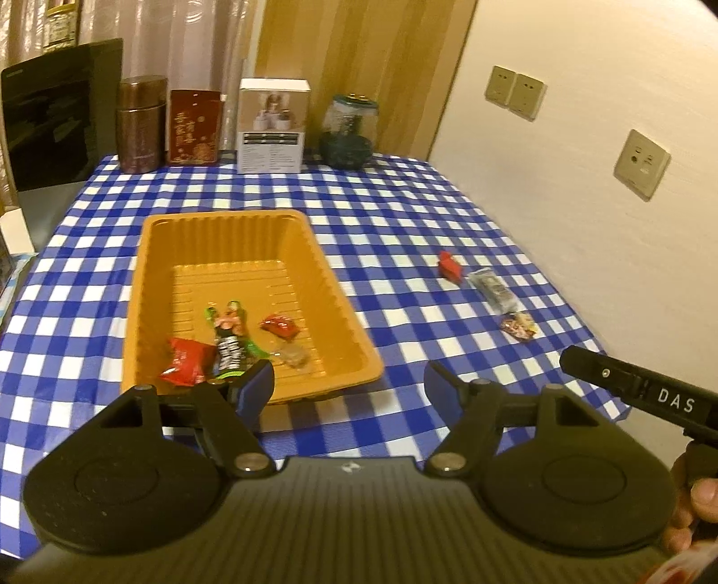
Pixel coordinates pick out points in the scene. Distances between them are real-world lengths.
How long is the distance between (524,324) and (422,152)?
624mm

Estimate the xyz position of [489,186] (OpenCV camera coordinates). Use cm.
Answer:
(32.1, -22.4, 69.8)

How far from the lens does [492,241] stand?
62.5 cm

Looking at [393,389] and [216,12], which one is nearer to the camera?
[393,389]

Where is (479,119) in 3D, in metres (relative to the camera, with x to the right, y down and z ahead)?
(0.312, -0.394, 0.690)

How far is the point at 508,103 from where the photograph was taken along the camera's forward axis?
597 mm

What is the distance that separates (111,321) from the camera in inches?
12.09

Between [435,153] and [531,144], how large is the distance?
1.133 ft

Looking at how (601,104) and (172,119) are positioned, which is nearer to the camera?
(601,104)

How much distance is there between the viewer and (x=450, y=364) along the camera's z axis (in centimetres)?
37.2

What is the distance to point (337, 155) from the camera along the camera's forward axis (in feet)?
2.29

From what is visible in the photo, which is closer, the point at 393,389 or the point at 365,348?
the point at 365,348

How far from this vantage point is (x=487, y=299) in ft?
1.55

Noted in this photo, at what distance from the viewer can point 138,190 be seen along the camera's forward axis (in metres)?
0.52

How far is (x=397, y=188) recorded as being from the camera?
71.1 centimetres

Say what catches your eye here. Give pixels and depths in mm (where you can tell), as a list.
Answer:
- red box (194,126): 560 mm
- glass jar (350,130)
- white carton (272,126): 585 mm
- brown tin (141,123): 503 mm

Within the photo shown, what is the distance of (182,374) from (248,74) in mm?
677

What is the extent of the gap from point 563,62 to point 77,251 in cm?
89.4
